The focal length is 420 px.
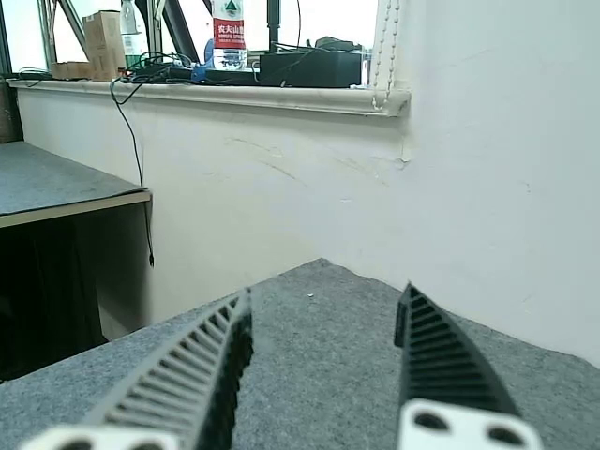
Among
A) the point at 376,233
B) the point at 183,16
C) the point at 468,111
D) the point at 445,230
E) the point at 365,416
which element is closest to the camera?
the point at 365,416

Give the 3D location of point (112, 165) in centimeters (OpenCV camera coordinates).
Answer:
(-49.5, -16.2, 112.8)

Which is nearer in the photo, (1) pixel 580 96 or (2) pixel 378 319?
(1) pixel 580 96

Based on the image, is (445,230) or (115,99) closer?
(445,230)

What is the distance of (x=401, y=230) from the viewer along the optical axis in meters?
0.55

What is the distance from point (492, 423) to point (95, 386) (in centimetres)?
40.0

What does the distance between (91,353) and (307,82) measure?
43.2cm

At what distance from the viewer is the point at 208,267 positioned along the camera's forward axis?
90.5 centimetres

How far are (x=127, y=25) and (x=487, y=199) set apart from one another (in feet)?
3.25

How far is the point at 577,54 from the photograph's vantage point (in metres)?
0.38

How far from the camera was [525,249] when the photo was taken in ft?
1.49

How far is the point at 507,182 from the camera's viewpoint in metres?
0.45

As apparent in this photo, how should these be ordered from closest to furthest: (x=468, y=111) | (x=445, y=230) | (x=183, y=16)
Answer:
(x=468, y=111) → (x=445, y=230) → (x=183, y=16)

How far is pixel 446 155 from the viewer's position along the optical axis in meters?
0.49

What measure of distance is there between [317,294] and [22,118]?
1.48 meters

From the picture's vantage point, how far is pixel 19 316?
4.082ft

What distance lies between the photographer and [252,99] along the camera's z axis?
0.66m

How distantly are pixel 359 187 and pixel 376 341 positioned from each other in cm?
21.7

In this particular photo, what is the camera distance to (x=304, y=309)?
20.27 inches

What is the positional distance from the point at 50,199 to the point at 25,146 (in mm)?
769

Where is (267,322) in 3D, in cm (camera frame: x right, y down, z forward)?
(-3.5, 11.2, 48.9)

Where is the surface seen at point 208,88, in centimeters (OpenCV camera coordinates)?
(-15.6, -24.0, 73.7)
